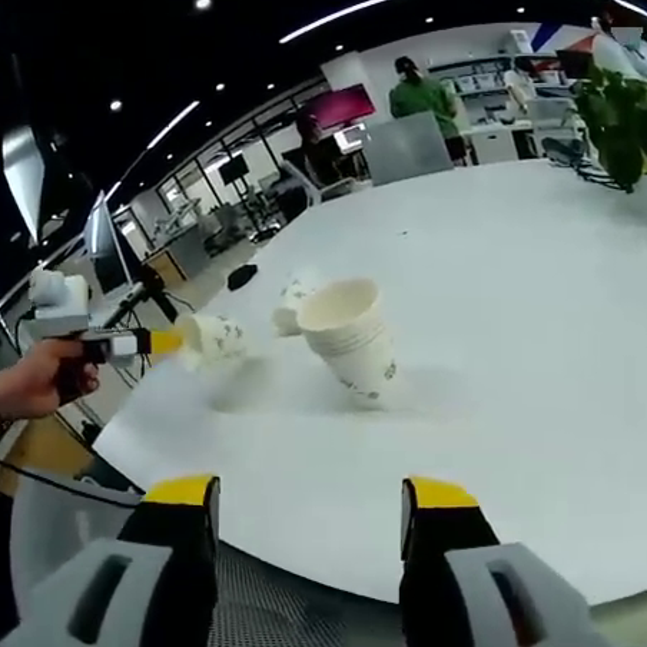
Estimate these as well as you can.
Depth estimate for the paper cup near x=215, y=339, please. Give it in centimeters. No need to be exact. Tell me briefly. Approximately 35 centimetres.
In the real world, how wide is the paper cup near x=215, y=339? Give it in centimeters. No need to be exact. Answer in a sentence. I'd estimate 6 centimetres.
